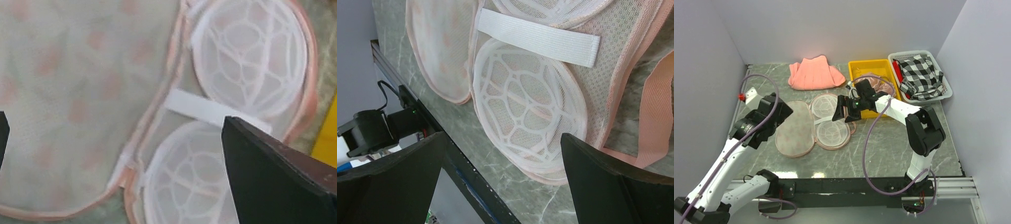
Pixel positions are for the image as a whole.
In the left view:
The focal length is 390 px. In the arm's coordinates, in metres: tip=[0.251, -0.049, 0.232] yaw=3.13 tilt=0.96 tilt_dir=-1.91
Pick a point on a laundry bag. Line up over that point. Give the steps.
Laundry bag: pixel (81, 45)
Going straight down, the gripper lands at: (21, 97)
Error right in the image ≈ 0.056 m
Error up in the image ≈ 0.049 m
Image right, in the arm's axes = (cos(yaw), sin(yaw)) = (cos(3.13), sin(3.13)) = (-1.000, 0.012)
Image up, in the arm's axes = (-sin(yaw), cos(yaw)) = (-0.012, -1.000)
Move = error right × image right + error up × image up = 0.056 × (-1.000, 0.012) + 0.049 × (-0.012, -1.000) = (-0.057, -0.048) m
Target = tip + move = (0.251, -0.049) + (-0.057, -0.048) = (0.194, -0.097) m
Length of the move = √((-0.057)² + (-0.048)²) = 0.075 m
Lined up before moving (within 0.02 m)? 0.075 ≥ 0.02, so no
